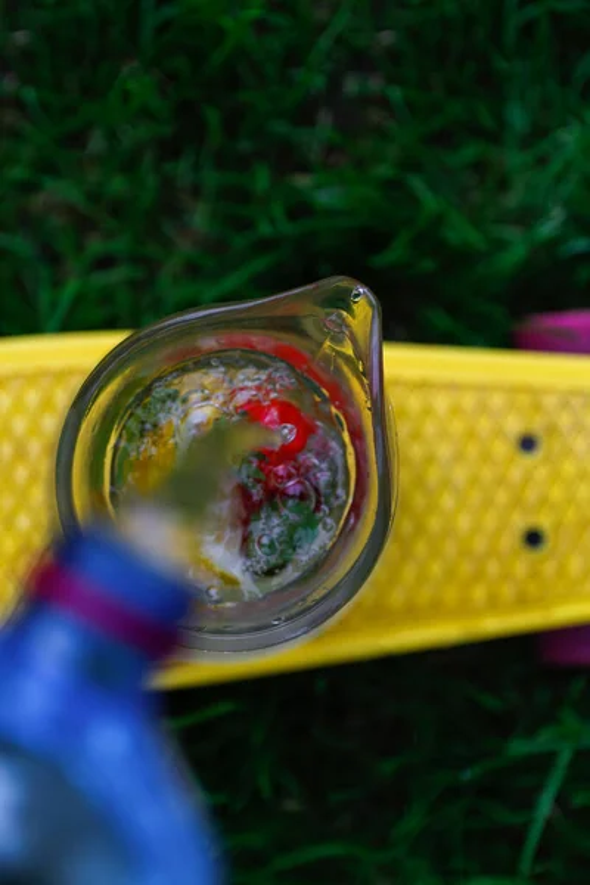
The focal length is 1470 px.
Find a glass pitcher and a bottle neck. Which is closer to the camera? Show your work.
Glass pitcher: pixel (280, 484), depth: about 45.1 cm
Bottle neck: pixel (75, 649), depth: about 35.8 cm
Comparison: 35.8 < 45.1
Closer: bottle neck
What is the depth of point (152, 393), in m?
0.450
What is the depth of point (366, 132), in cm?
58.0
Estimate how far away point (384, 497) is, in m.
0.412
